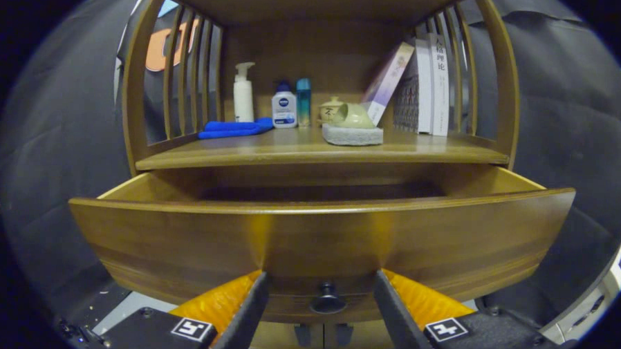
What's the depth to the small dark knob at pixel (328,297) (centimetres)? I'd say 12.5 centimetres.
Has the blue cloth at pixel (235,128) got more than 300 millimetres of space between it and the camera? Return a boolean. true
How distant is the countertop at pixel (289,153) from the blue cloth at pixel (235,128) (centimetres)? Just about 25.8 centimetres.
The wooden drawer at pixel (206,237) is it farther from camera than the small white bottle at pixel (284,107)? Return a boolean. false
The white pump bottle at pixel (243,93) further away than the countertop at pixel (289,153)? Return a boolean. true
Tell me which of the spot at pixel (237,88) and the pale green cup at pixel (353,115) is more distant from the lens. The spot at pixel (237,88) sits farther back.
